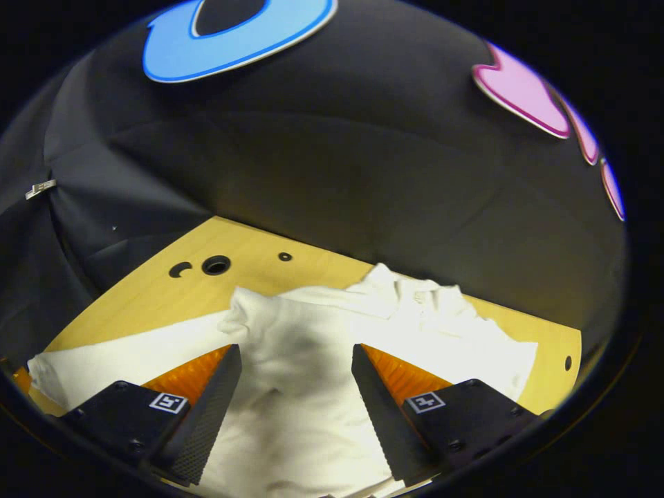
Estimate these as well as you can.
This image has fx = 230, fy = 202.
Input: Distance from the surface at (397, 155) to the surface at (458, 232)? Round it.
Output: ~14cm.
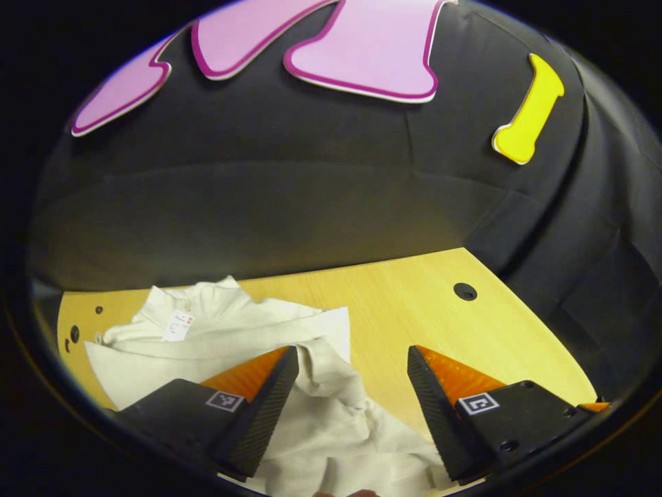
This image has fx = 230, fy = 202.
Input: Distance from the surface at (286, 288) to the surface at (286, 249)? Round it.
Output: ~9cm.
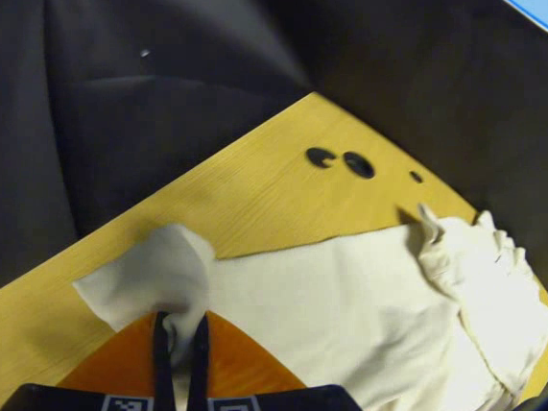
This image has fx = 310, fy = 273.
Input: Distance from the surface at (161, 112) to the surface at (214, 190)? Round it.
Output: ~27cm.
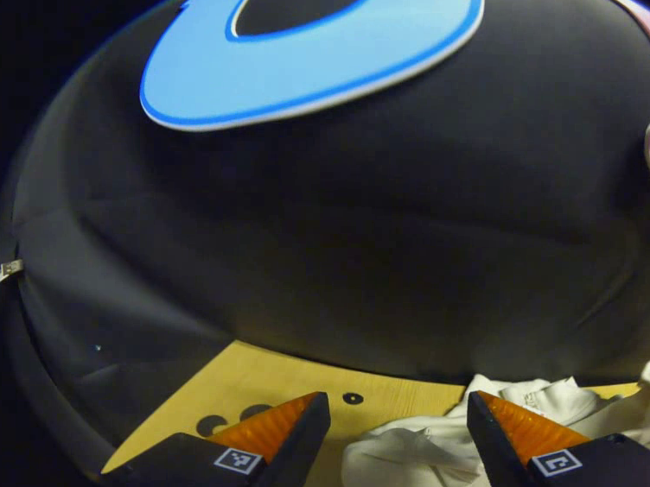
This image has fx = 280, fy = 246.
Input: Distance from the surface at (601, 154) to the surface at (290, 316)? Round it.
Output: ~32cm.
